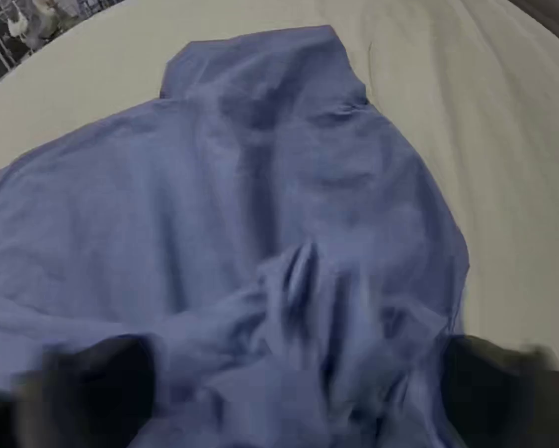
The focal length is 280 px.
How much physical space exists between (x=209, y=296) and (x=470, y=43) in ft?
1.23

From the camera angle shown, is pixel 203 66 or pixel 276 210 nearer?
pixel 276 210

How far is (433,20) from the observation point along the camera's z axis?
0.881 feet

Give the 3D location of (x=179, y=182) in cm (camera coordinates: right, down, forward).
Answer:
(-7.0, -2.8, 19.0)

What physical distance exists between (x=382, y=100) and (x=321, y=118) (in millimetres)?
61

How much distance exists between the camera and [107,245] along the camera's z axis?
0.18 meters

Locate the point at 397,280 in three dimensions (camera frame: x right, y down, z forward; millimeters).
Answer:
(57, 28, 128)

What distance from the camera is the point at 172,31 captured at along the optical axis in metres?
0.37

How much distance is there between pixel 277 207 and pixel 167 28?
17.35 inches

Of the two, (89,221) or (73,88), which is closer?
(89,221)

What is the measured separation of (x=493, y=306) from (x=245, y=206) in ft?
0.51

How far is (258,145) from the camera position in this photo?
184 millimetres

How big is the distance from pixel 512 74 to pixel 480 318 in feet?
0.87

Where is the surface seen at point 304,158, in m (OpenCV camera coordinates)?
(0.016, -0.042, 0.178)

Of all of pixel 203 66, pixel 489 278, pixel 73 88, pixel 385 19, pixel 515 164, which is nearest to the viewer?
pixel 489 278

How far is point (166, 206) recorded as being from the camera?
185 mm

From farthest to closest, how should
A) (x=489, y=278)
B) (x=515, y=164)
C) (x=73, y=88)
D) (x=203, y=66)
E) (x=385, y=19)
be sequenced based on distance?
(x=73, y=88) → (x=385, y=19) → (x=203, y=66) → (x=515, y=164) → (x=489, y=278)

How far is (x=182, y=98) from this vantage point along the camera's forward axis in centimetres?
22.0

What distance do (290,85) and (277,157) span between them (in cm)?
7.0

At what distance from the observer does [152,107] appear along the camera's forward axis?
0.24 meters

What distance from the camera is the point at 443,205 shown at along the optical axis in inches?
5.86

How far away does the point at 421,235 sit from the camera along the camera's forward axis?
138mm

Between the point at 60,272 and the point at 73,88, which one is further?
the point at 73,88
